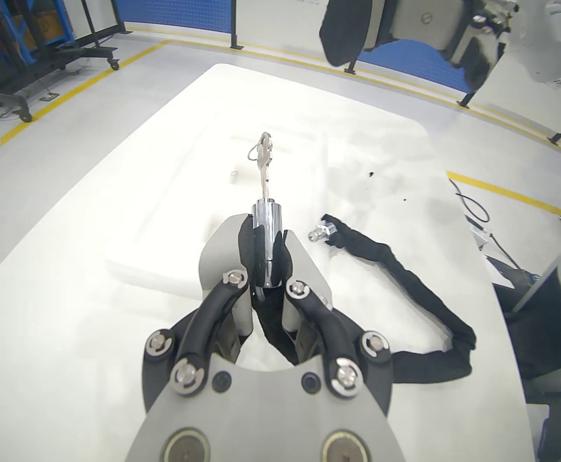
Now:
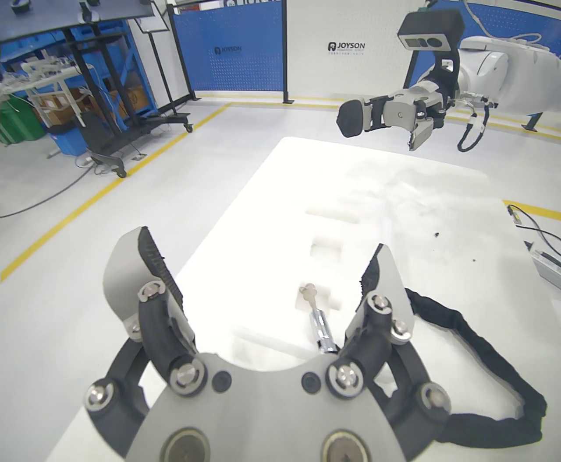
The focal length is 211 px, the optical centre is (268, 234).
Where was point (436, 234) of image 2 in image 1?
[371, 174]
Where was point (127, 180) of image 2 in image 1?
[32, 126]
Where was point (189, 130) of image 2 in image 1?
[114, 67]
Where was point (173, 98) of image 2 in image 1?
[96, 28]
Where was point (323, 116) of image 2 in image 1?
[274, 67]
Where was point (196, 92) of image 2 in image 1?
[126, 23]
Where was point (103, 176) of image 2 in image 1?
[3, 120]
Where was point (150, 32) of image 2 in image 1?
out of view
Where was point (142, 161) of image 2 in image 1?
[53, 102]
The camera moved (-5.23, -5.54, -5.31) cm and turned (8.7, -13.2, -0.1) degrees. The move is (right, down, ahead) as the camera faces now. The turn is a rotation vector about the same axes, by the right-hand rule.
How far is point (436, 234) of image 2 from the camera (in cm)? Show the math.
In image 1: (371, 174)
Lens distortion: too large to triangulate
Depth ≈ 39.1 cm
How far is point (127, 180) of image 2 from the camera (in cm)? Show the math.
In image 1: (32, 126)
Lens distortion: too large to triangulate
Depth ≈ 170.8 cm
